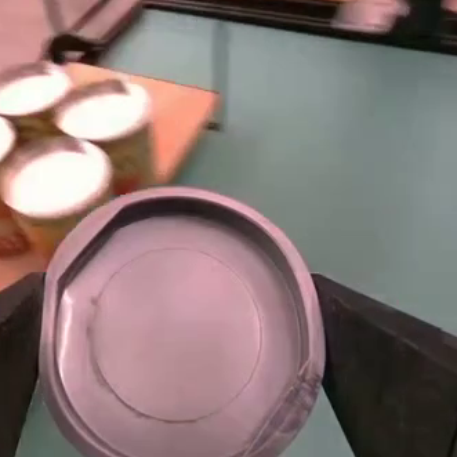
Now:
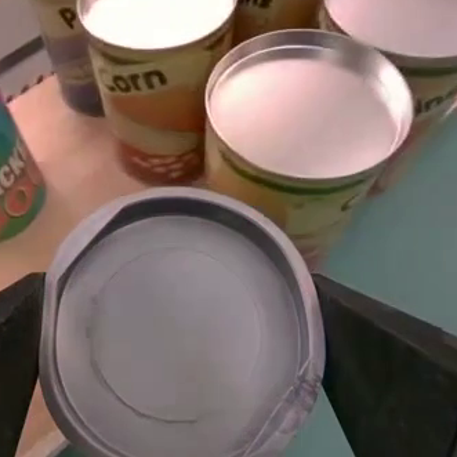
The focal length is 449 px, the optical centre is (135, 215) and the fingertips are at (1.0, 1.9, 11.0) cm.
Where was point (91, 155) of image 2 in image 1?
out of view
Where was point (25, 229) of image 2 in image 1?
out of view
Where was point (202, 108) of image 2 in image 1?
[2, 201]
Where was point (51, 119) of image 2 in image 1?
out of view
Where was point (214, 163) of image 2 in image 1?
[30, 232]
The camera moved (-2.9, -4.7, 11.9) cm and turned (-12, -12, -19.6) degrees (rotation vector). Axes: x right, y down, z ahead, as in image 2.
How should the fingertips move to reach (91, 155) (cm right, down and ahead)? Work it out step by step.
In image 1: out of view, so can't triangulate
Depth ≈ 27.1 cm
Right of the camera = (x − centre x) × depth ÷ focal length = (91 − 135) × 27.1 ÷ 449 = -2.7 cm
Down from the camera = (y − centre y) × depth ÷ focal length = (155 − 215) × 27.1 ÷ 449 = -3.6 cm
Offset = (right, down, depth) − fingertips = (-2.7, -3.6, 27.1) − (1.0, 1.9, 11.0) = (-3.7, -5.5, 16.1) cm
Between the fingers? no
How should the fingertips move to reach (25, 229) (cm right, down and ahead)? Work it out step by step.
In image 1: out of view, so can't triangulate
Depth ≈ 25.0 cm
Right of the camera = (x − centre x) × depth ÷ focal length = (25 − 135) × 25.0 ÷ 449 = -6.1 cm
Down from the camera = (y − centre y) × depth ÷ focal length = (229 − 215) × 25.0 ÷ 449 = 0.8 cm
Offset = (right, down, depth) − fingertips = (-6.1, 0.8, 25.0) − (1.0, 1.9, 11.0) = (-7.1, -1.1, 14.0) cm
Between the fingers? no
